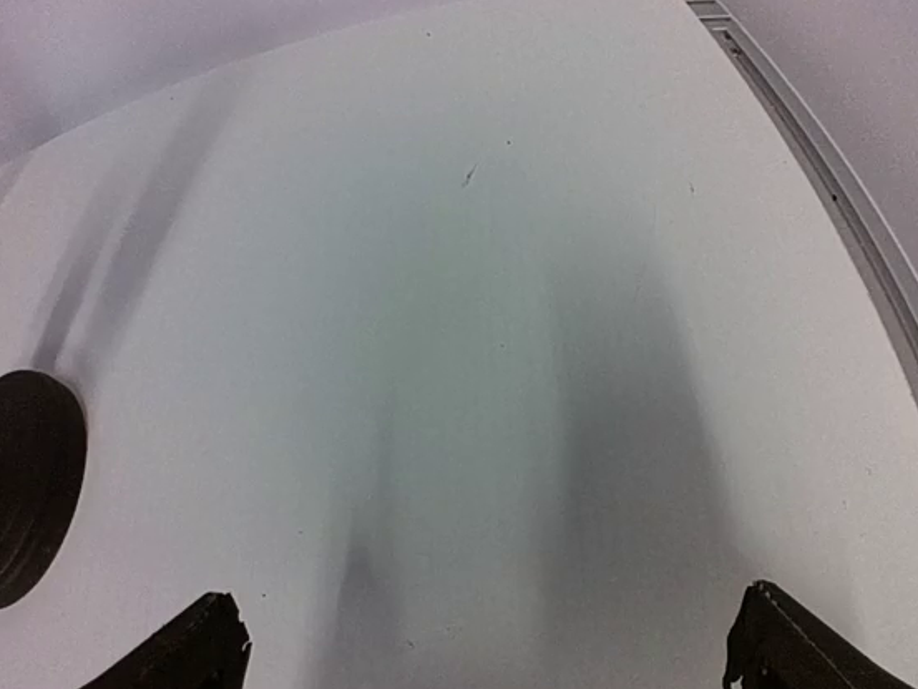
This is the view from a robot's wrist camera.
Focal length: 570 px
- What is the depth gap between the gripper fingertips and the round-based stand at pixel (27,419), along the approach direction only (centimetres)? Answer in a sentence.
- The along-axis distance from the fingertips to the round-based stand at pixel (27,419) works out to 9.1 cm.
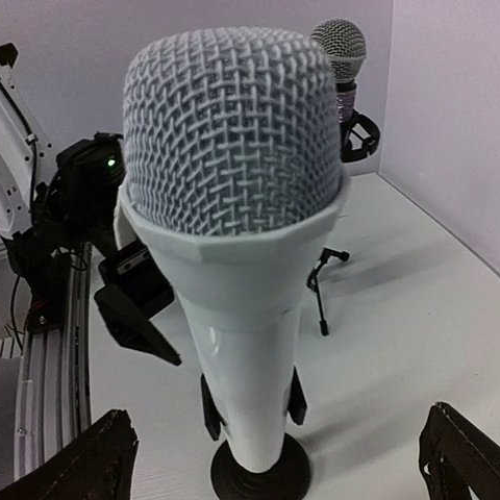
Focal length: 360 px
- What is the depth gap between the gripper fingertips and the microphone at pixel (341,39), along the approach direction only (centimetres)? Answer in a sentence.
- The along-axis distance from the fingertips to the microphone at pixel (341,39) works out to 23.7 cm.
